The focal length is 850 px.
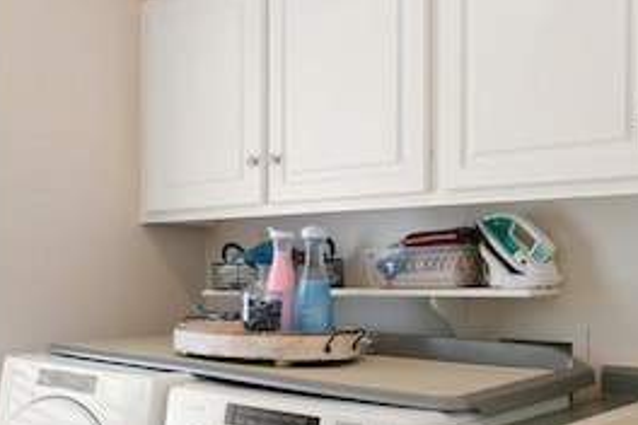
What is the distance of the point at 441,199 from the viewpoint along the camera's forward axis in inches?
80.4

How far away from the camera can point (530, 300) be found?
7.30 ft

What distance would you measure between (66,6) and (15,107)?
366 mm

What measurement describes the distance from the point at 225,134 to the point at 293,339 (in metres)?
0.80

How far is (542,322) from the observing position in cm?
220

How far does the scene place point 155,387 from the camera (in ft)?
6.13

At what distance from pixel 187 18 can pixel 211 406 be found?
135 centimetres

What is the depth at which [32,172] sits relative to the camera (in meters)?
2.51

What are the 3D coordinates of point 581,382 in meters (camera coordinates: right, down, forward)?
(0.60, 0.40, 1.93)

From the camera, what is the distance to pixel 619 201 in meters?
2.07

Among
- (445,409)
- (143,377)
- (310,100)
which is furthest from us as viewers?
(310,100)

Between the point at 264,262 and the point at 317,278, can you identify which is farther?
the point at 264,262

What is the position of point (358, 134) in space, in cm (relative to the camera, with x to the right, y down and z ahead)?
(10, -20, 219)

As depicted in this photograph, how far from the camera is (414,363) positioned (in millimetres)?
2109

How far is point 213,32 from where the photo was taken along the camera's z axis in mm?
2552

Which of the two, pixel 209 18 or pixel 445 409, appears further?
pixel 209 18

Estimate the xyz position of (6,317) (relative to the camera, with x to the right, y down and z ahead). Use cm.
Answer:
(-90, 30, 242)

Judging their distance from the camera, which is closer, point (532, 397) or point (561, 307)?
point (532, 397)

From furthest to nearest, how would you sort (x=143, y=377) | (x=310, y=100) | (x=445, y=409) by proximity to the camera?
(x=310, y=100) → (x=143, y=377) → (x=445, y=409)

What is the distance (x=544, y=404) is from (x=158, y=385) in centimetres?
85

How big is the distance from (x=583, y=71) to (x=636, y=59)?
11 cm

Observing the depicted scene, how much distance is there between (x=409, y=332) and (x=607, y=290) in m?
0.60

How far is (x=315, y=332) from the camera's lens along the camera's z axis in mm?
2056
